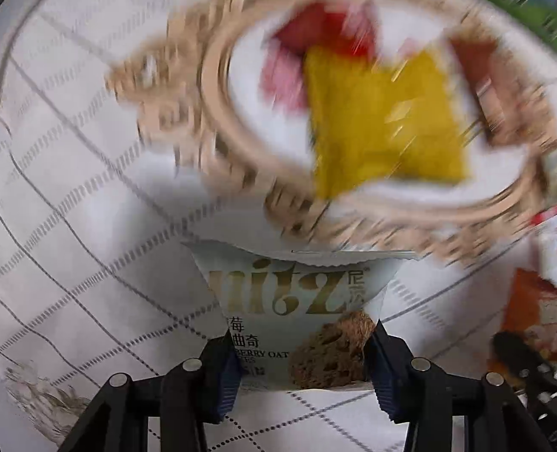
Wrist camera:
What distance separates the spot at (275, 266) from the spot at (412, 268)? Give it in centimetres.
Answer:
10.3 centimeters.
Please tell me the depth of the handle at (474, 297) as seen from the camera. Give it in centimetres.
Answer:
I can't spot any handle.
